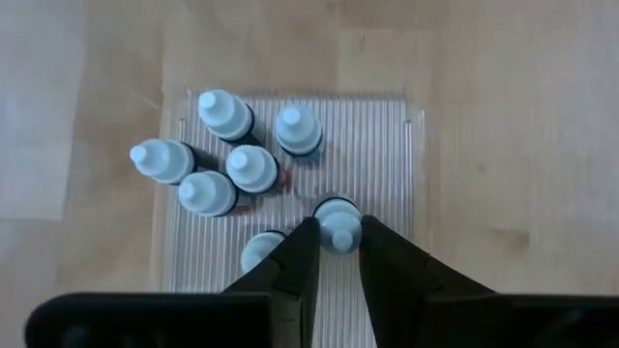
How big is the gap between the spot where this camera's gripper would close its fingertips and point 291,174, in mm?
47

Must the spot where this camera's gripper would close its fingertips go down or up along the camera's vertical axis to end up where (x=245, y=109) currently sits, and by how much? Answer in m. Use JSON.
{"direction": "up", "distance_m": 0.045}

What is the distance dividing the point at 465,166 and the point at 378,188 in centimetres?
4.0

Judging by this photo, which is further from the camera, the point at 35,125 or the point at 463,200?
the point at 35,125

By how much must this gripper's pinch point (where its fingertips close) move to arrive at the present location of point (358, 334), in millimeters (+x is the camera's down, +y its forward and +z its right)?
(51, 28, 10)

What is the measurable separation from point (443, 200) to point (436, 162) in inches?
0.68

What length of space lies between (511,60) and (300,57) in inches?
3.88

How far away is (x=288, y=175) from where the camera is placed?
14.7 centimetres

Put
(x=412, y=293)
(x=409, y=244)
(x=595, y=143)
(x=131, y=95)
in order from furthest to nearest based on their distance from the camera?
(x=131, y=95)
(x=595, y=143)
(x=409, y=244)
(x=412, y=293)

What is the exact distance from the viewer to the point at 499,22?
146 mm

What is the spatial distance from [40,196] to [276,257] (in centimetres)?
15.5

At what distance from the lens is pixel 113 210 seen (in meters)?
0.153

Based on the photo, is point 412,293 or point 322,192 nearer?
point 412,293

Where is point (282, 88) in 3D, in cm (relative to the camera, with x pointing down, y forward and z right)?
(-4.3, 15.2, -1.4)

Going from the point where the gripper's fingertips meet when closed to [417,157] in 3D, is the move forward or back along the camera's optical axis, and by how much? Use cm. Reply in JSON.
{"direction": "forward", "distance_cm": 3.4}

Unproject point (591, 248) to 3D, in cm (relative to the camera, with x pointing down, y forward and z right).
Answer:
(3.1, 13.4, 12.0)

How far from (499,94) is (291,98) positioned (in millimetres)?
96

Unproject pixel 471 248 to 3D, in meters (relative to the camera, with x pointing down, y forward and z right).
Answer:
(0.032, 0.138, 0.070)

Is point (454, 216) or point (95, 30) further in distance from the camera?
point (95, 30)

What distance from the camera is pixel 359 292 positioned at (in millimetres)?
140

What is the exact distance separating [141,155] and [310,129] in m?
0.058

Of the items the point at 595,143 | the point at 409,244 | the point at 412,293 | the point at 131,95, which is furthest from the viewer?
the point at 131,95

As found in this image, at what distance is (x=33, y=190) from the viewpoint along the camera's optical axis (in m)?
0.158

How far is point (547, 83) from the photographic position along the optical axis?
14.2 centimetres

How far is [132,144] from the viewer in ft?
0.511

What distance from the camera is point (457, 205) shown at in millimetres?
140

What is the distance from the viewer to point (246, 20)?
15.7 cm
